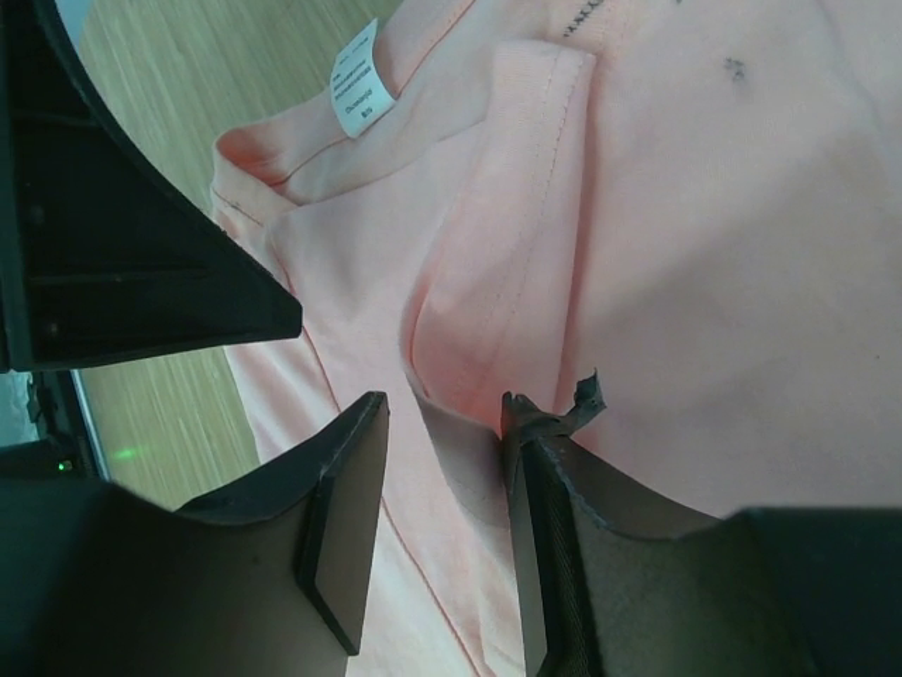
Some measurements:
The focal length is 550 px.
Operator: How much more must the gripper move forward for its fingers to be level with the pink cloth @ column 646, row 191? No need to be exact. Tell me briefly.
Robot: That'd be 41 mm.
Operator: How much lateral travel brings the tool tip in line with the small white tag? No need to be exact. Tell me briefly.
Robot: From here, 31 mm to the left.
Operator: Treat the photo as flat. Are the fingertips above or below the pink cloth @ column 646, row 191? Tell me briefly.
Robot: The fingertips appear below the pink cloth @ column 646, row 191 in the photo.
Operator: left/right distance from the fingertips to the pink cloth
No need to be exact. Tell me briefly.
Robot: 54 mm to the right or so.
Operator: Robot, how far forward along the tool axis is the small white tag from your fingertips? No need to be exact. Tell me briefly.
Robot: Something like 110 mm.
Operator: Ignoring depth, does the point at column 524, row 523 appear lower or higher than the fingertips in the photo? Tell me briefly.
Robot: The point at column 524, row 523 is lower in the photo.
